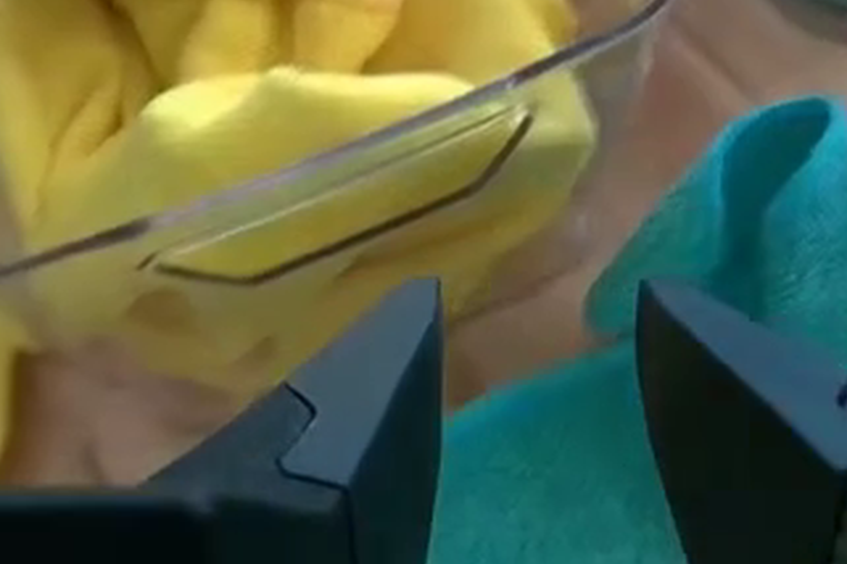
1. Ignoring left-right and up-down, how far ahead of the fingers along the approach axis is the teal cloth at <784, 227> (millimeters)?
89 mm
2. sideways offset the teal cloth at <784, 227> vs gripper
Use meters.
0.063 m right
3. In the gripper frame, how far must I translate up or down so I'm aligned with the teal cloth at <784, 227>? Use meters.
0.028 m down
